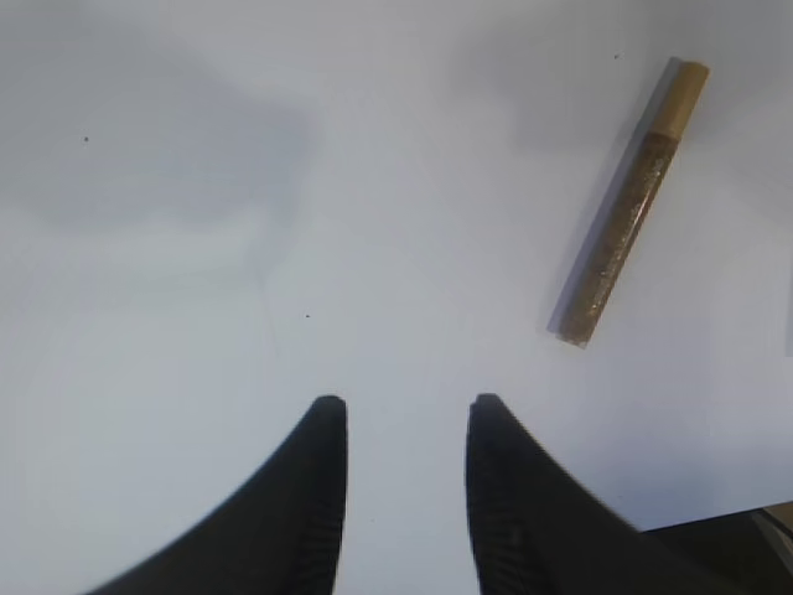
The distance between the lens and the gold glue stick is 26.6 cm.
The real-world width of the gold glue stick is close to 1.4 cm.
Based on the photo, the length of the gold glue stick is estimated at 13.0 cm.
